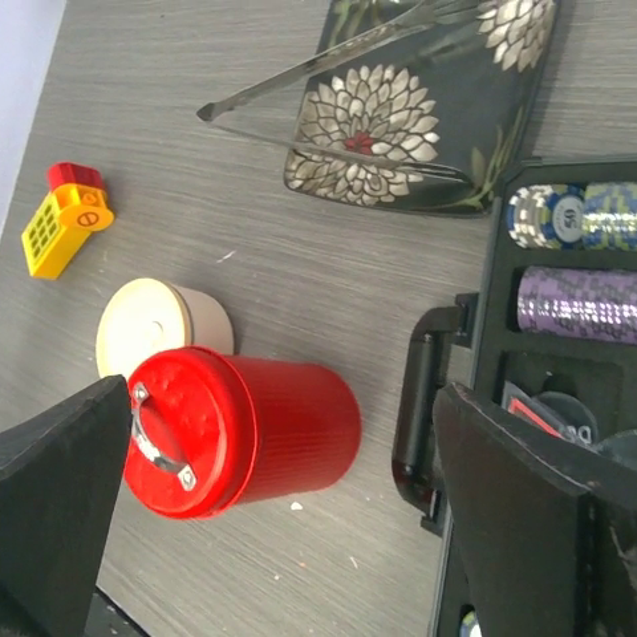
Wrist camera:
Please say whether the dark flowered tray at pixel (425, 102) lies to the right of the robot's hand.
yes

Distance, please: fingertips to the red canister at pixel (246, 434).
0.194 metres

How far does the hand have to reach forward to get level with the dark flowered tray at pixel (425, 102)?
0.340 metres

